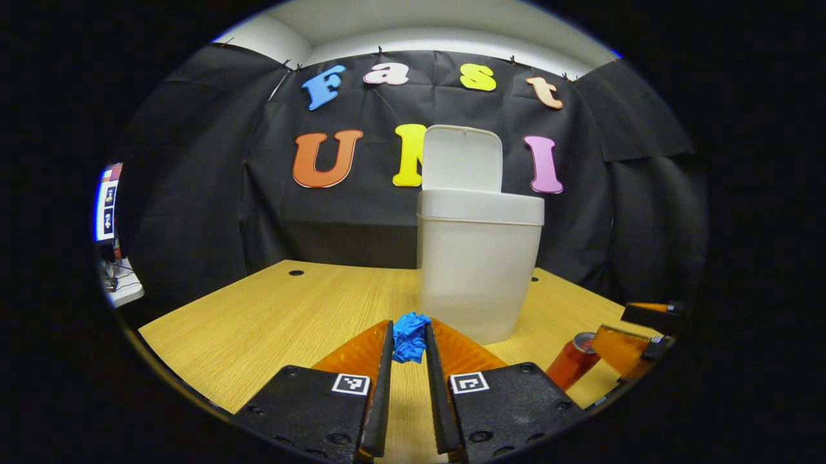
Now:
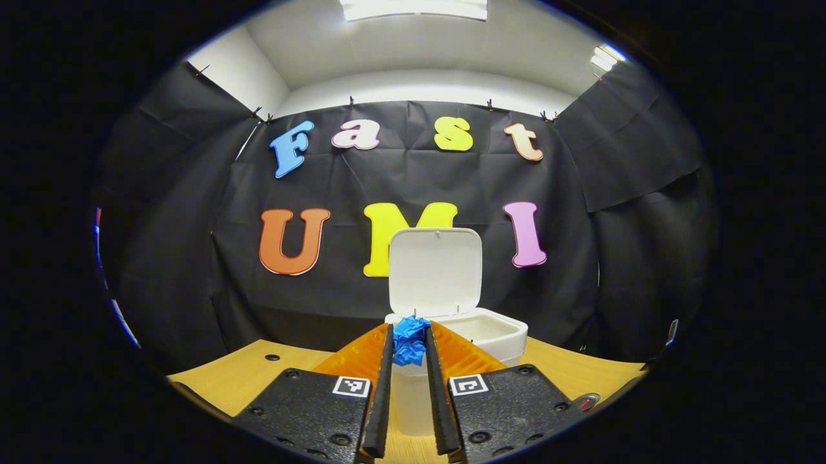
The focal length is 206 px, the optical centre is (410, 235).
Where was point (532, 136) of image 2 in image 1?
[552, 89]
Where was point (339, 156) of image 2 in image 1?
[370, 90]
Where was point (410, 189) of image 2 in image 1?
[438, 115]
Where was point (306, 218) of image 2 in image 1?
[340, 138]
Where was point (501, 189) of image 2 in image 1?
[522, 125]
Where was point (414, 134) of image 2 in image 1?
[441, 75]
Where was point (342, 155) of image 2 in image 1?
[374, 89]
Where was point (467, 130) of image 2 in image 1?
[491, 75]
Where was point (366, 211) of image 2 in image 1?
[397, 130]
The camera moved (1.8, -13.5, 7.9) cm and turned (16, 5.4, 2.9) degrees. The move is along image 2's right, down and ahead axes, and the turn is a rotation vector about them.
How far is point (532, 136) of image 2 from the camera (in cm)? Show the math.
In image 1: (552, 89)
Lens distortion: too large to triangulate
Estimated depth ≈ 80.1 cm
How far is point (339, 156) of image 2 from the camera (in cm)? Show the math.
In image 1: (370, 90)
Lens distortion: too large to triangulate
Estimated depth ≈ 74.4 cm
